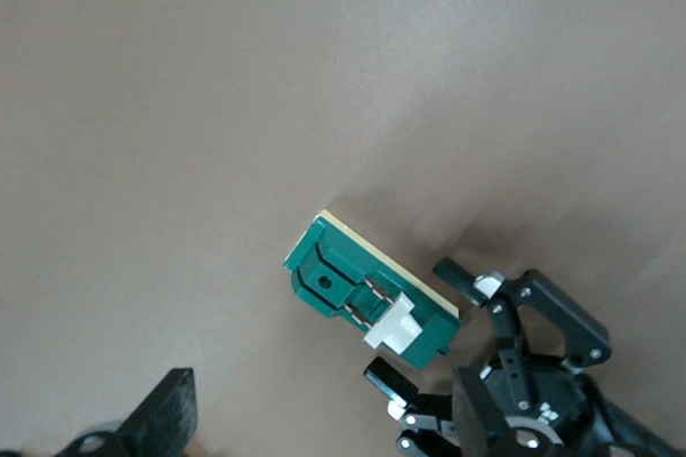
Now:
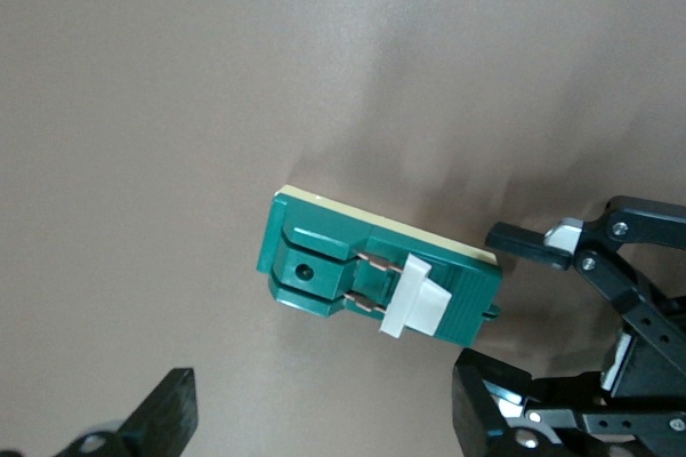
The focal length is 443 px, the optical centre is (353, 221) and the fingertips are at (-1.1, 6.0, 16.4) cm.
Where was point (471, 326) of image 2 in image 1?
[428, 356]
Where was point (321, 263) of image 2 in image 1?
[339, 280]
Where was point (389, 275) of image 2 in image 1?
[382, 302]
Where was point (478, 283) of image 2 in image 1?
[442, 327]
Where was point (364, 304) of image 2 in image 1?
[357, 317]
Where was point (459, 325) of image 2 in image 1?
[420, 352]
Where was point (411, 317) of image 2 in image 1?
[389, 337]
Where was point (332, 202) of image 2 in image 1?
[355, 235]
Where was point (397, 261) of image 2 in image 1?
[391, 293]
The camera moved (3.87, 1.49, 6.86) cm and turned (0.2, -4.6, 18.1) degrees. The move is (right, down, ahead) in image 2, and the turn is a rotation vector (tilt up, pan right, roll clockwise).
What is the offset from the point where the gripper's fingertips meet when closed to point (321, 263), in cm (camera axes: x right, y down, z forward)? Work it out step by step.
Match in image 1: (339, 280)
Lens distortion: small
Corrected for the turn = (339, 280) rotated by (-0.2, 4.6, -18.1) degrees = (393, 278)
Shift in x = 393 - 321 = 72 px
Pixels from centre = 393 - 353 = 40 px
Depth = (focal length * move right - pixels from centre * move ahead) / shift = (443 * 3.87 - 40 * 6.86) / 72 = (1714.41 - 274.4) / 72 = 1440.01 / 72 = 20.0 cm
Right of the camera = (x - centre x) * depth / focal length = (321 - 353) * 20.0 / 443 = -1.4 cm
Down from the camera = (y - centre y) * depth / focal length = (263 - 221) * 20.0 / 443 = 1.9 cm
Offset = (right, down, depth) - fingertips = (-1.4, 1.9, 20.0) - (-1.1, 6.0, 16.4) = (-0.3, -4.1, 3.6) cm
Would the fingertips close on that exact spot? no
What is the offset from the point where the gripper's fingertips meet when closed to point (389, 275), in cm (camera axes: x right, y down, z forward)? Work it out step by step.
Match in image 1: (382, 302)
Lens distortion: small
Corrected for the turn = (382, 302) rotated by (-0.2, 4.6, -18.1) degrees = (442, 286)
Shift in x = 442 - 389 = 53 px
Pixels from centre = 442 - 353 = 89 px
Depth = (focal length * move right - pixels from centre * move ahead) / shift = (443 * 3.87 - 89 * 6.86) / 53 = (1714.41 - 610.54) / 53 = 1103.87 / 53 = 20.8 cm
Right of the camera = (x - centre x) * depth / focal length = (389 - 353) * 20.8 / 443 = 1.7 cm
Down from the camera = (y - centre y) * depth / focal length = (275 - 221) * 20.8 / 443 = 2.5 cm
Offset = (right, down, depth) - fingertips = (1.7, 2.5, 20.8) - (-1.1, 6.0, 16.4) = (2.8, -3.5, 4.4) cm
Would the fingertips close on that exact spot? no
